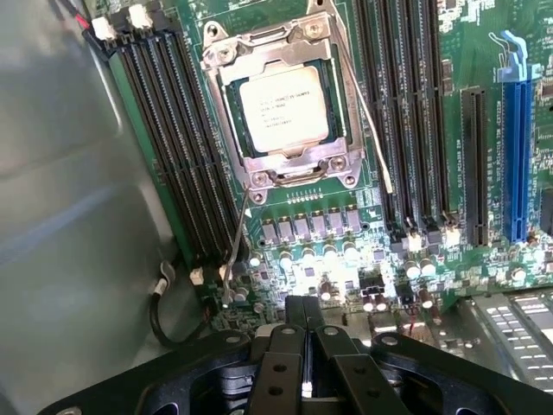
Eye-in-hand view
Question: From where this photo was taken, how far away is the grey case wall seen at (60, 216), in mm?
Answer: roughly 144mm

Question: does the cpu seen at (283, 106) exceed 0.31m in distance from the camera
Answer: no

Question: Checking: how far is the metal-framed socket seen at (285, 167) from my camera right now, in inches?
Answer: roughly 7.6in

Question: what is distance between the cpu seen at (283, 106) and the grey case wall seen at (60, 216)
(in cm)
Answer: roughly 11.8cm

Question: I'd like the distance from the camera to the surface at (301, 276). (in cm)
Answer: roughly 23.0cm

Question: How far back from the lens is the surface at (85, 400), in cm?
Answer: roughly 7.4cm

